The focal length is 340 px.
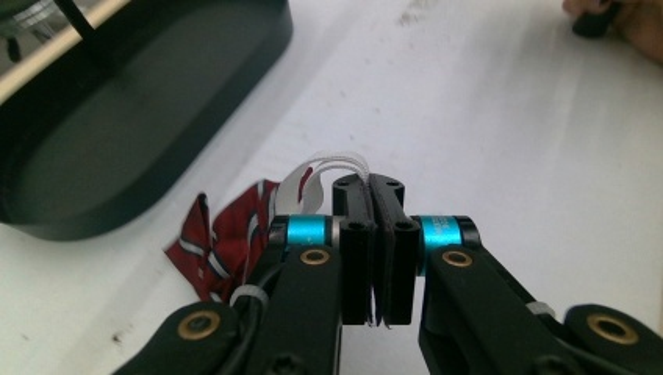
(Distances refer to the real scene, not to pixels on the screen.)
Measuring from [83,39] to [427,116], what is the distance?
11.45 inches

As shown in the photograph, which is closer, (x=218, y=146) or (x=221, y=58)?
(x=218, y=146)

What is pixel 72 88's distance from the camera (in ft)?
0.967

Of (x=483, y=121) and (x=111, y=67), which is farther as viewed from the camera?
(x=111, y=67)

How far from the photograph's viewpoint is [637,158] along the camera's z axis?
0.221 meters

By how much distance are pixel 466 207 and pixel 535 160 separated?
0.202 feet

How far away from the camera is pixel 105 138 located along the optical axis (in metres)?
0.274

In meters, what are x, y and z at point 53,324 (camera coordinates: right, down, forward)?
(-0.168, 0.083, 0.204)

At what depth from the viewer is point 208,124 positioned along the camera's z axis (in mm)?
251

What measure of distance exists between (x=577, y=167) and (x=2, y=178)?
41.1 centimetres

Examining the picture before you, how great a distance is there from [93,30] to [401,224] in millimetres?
327

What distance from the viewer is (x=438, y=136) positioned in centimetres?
24.5

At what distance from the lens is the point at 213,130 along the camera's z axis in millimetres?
258

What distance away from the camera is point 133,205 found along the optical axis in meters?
0.224

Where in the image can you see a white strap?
[324,166]

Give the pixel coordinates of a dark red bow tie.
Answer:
[222, 238]

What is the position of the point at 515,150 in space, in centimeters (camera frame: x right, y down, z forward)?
(12.7, -2.5, 23.3)

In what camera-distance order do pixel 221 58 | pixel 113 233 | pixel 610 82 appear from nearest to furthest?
pixel 113 233 → pixel 610 82 → pixel 221 58

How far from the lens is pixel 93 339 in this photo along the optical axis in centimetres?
19.7
